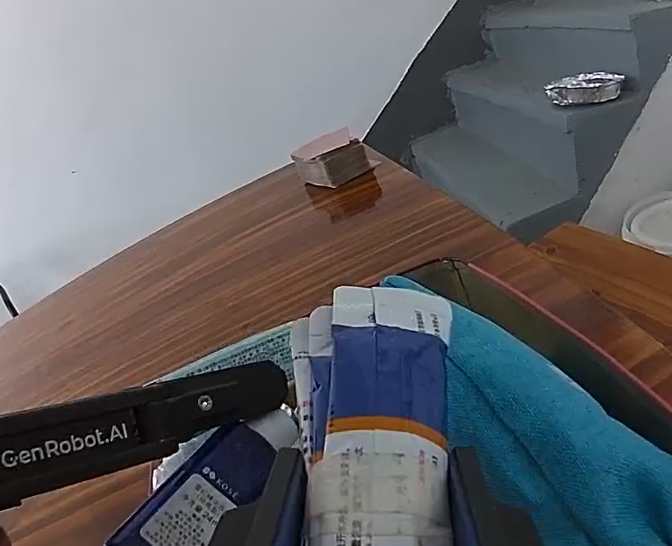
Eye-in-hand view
how far apart the surface at (557,500) and the surface at (18,55)
I need it in centimetres.

around 216.4cm

How far is the surface at (59,293) to the surface at (557,184) (centimetres)?

around 116.2cm

The surface at (59,293) closer than the surface at (356,429)?

no

The surface at (557,500) closer than the surface at (348,74)?

yes

Hey, which is nearer the camera, the surface at (18,55) or the surface at (634,449)?

the surface at (634,449)

What's the straight distance from the surface at (634,449) over to the surface at (356,429) (centimetres)?

around 7.8cm

So how far away from us is the surface at (557,184) in this picture (centimetres)?

around 129.9cm

